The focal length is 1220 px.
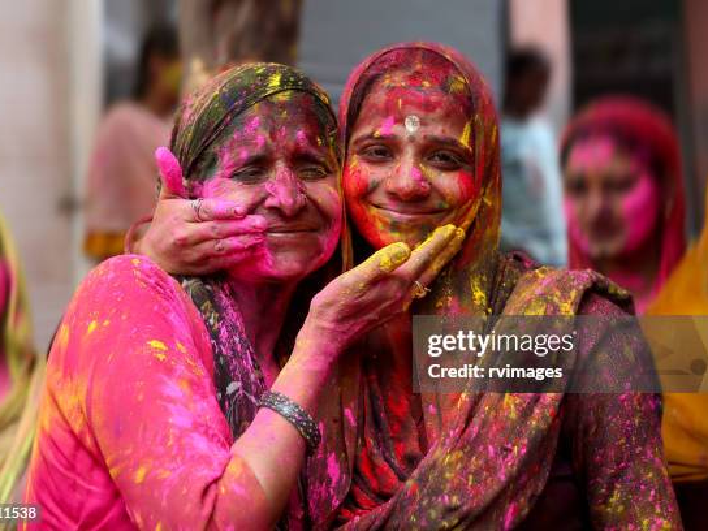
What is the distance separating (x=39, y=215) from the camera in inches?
258

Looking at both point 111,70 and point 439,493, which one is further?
point 111,70

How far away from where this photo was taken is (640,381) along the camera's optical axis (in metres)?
2.58

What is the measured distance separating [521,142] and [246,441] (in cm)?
438

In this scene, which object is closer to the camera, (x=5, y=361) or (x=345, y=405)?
(x=345, y=405)

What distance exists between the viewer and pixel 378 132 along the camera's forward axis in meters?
2.67

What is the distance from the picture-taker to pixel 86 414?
2260mm

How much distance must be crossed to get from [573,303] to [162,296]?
855mm

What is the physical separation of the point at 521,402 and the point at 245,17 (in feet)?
8.38

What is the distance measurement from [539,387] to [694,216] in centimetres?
367

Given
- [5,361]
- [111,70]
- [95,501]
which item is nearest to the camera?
[95,501]

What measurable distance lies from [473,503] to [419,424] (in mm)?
292

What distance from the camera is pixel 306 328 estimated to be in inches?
93.2

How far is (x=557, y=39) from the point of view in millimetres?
7502

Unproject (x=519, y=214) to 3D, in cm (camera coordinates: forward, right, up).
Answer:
(582, 79, 24)

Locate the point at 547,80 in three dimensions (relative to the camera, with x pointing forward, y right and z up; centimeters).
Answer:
(692, 109, 105)

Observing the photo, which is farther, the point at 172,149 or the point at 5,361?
the point at 5,361

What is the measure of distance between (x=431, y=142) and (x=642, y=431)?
0.75 meters

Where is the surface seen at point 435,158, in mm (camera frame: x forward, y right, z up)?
(2676, 178, 235)

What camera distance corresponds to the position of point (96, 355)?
2.25m

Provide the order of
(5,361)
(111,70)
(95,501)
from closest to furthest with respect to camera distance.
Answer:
1. (95,501)
2. (5,361)
3. (111,70)

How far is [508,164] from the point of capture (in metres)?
6.08

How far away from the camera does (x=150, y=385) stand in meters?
2.19
